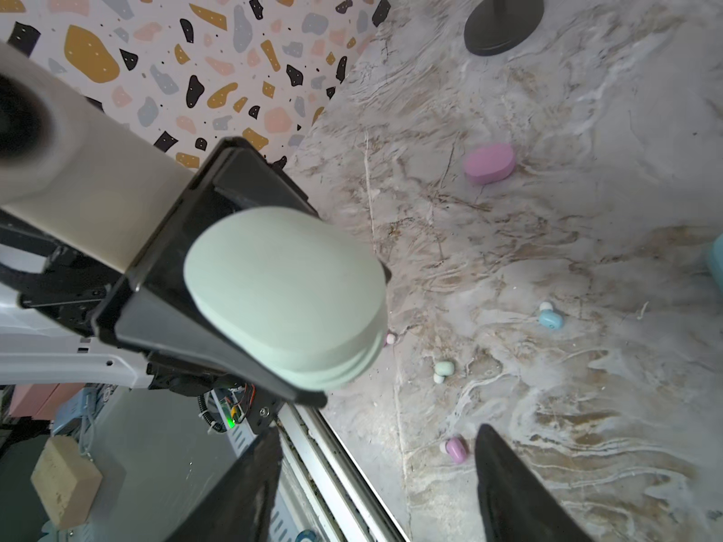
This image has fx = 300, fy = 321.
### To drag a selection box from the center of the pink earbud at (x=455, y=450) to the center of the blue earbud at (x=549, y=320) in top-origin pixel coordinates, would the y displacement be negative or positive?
Negative.

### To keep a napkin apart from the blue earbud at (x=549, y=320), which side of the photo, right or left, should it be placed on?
Left.

